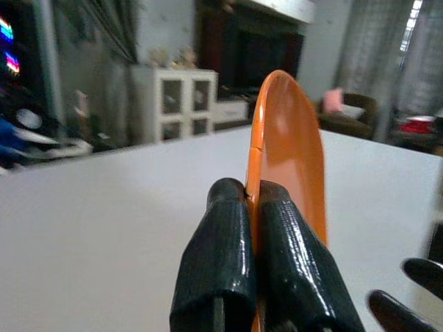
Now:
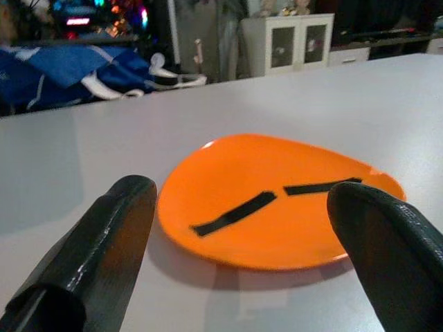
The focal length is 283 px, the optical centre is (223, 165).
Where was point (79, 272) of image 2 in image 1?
on the gripper
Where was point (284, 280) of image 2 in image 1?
out of view
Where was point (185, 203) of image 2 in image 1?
out of view
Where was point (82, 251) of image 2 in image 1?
on the gripper
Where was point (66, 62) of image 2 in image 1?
out of view
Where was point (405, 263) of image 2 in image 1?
on the gripper
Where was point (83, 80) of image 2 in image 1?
out of view
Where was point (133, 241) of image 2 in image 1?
on the gripper
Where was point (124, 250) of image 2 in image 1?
on the gripper
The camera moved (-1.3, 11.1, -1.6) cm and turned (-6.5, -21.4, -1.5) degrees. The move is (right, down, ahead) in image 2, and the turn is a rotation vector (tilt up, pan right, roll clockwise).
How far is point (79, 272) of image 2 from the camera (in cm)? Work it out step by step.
In image 1: it moves with the camera, so can't triangulate
Depth ≈ 5.7 cm
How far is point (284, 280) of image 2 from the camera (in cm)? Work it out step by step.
In image 1: out of view, so can't triangulate
Depth ≈ 20.0 cm
